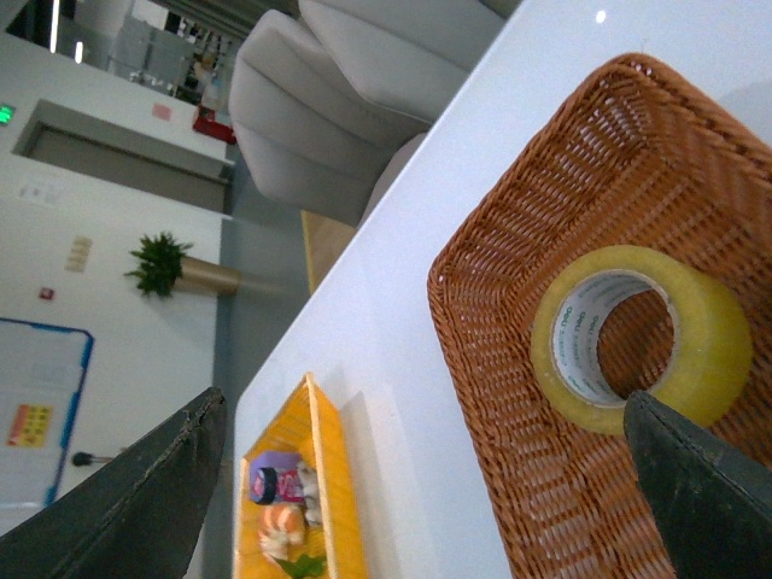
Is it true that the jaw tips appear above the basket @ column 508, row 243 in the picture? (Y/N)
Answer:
N.
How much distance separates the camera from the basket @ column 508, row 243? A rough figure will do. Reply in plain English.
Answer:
That's 16 inches.
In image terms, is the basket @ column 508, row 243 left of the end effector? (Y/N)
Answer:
N
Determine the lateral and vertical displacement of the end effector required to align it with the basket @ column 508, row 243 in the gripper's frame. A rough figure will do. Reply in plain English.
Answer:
It's 4 inches to the right and 4 inches down.
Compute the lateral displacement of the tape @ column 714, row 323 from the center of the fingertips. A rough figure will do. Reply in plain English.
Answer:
I'd say 6 inches to the right.
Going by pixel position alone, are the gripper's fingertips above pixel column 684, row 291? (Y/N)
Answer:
N.
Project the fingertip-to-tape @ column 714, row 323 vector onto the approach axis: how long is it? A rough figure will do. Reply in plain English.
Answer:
About 5 inches.
